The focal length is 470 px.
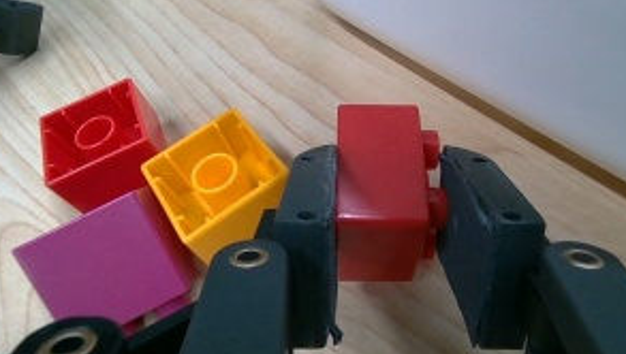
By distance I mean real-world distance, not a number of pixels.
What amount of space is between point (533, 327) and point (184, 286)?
0.08 meters

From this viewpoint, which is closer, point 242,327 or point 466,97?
point 242,327

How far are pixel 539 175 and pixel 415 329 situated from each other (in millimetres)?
57

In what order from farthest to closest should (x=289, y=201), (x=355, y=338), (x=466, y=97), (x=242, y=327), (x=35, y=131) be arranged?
1. (x=35, y=131)
2. (x=466, y=97)
3. (x=355, y=338)
4. (x=289, y=201)
5. (x=242, y=327)

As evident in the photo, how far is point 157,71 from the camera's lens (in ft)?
0.64

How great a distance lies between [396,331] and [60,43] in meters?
0.20

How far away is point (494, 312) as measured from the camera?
76 mm

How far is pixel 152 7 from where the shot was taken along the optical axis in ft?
0.73

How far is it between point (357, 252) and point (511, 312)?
0.03 m

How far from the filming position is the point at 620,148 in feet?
0.34

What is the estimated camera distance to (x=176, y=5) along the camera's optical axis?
0.722 feet

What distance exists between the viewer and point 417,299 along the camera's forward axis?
4.57 inches

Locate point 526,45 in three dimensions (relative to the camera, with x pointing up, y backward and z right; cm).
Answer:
(3.1, -10.6, 5.1)

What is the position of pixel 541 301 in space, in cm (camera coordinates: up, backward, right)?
(-1.9, -6.9, 3.5)

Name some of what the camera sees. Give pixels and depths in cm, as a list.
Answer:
- dark red block [381, 190]: 9.2 cm

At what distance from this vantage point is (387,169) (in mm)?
96

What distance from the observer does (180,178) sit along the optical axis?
5.34 inches
